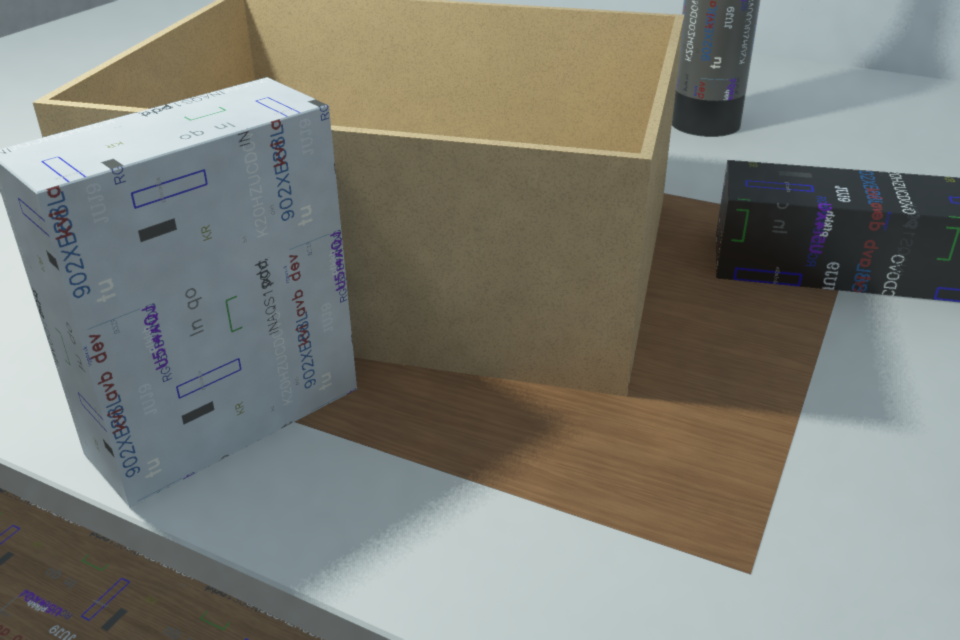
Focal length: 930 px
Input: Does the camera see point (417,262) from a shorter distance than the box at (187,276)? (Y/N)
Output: N.
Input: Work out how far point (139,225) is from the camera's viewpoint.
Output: 18.4 inches.
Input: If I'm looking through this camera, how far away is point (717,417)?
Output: 23.7 inches.
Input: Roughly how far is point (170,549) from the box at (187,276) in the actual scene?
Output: 6.1 inches.
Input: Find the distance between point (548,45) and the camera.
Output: 31.6 inches.
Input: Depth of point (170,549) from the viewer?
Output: 20.7 inches.
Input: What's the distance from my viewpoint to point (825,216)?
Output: 27.5 inches.
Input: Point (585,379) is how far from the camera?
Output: 24.4 inches.
